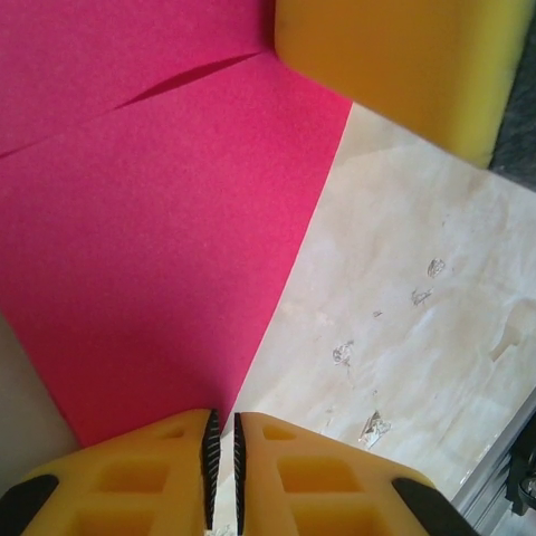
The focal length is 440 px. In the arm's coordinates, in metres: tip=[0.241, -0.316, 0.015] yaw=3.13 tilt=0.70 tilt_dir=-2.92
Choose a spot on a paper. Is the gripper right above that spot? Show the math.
Paper: at (127, 246)
Where the gripper would land: (221, 430)
Gap right in the image: about -0.020 m
Gap up in the image: about 0.044 m
Image right, in the arm's axes = (cos(yaw), sin(yaw)) = (cos(3.13), sin(3.13)) = (-1.000, 0.012)
Image up, in the arm's axes = (-sin(yaw), cos(yaw)) = (-0.012, -1.000)
Move = gap right * image right + gap up * image up = -0.020 * (-1.000, 0.012) + 0.044 * (-0.012, -1.000) = (0.019, -0.044) m
Goal = tip + move = (0.241, -0.316) + (0.019, -0.044) = (0.260, -0.360) m
Distance to move = sqrt(0.019^2 + (-0.044)^2) = 0.048 m
Lined up (within 0.02 m)? 0.048 >= 0.02, so no
